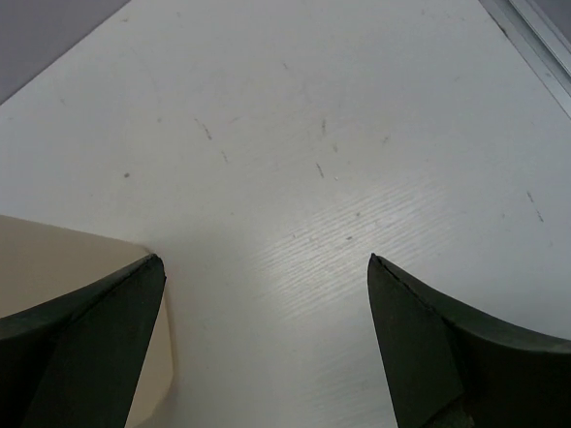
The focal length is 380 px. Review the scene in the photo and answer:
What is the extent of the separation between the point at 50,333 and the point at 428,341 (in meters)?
0.08

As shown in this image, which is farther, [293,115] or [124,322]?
[293,115]

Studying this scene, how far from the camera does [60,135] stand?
48.4 cm

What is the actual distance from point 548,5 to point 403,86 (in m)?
0.13

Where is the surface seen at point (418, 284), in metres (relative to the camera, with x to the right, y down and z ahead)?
(0.038, 0.020, 0.109)

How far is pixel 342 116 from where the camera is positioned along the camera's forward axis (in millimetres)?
354

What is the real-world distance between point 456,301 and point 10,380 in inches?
3.81

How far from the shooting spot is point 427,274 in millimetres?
304

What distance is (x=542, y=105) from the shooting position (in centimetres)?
29.7

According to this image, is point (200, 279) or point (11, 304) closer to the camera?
point (11, 304)

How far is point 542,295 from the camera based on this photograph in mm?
274

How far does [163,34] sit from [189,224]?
236 mm

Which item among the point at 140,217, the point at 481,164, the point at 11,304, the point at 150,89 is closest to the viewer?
the point at 11,304

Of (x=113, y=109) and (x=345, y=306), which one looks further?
(x=113, y=109)

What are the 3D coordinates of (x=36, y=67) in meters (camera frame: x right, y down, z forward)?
(-0.337, -0.199, 0.509)

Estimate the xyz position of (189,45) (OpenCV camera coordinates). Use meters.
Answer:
(-0.109, -0.193, 0.434)

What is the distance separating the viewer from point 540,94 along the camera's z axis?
29.9 centimetres

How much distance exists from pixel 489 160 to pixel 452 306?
25.1cm

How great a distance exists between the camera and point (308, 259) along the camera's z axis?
341 millimetres

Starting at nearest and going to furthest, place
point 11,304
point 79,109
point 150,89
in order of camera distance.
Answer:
point 11,304 < point 150,89 < point 79,109

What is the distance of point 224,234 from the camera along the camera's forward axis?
1.232ft

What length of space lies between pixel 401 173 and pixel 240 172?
15.4cm

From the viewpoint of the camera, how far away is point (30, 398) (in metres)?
0.07
